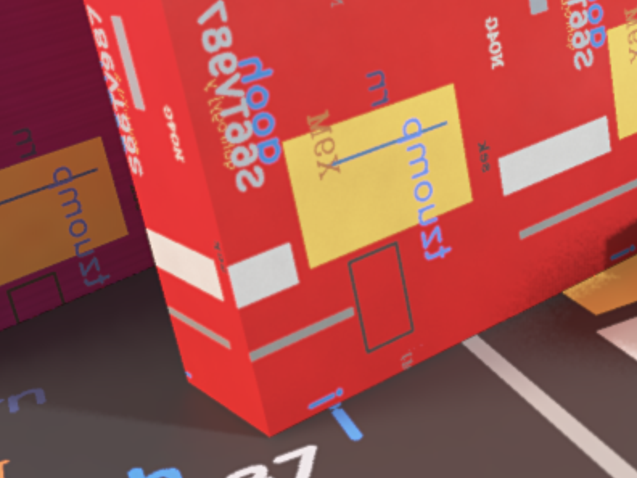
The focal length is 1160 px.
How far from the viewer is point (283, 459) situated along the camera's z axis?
331mm

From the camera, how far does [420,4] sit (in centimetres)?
34.0

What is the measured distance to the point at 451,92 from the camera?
0.35 metres

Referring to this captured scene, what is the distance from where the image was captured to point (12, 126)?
0.46m

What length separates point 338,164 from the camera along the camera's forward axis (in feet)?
1.10

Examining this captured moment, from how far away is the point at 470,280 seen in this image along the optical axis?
0.37m

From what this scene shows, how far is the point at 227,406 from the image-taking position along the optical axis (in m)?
0.36

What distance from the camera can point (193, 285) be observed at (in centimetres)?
35.3

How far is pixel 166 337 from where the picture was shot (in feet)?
1.41
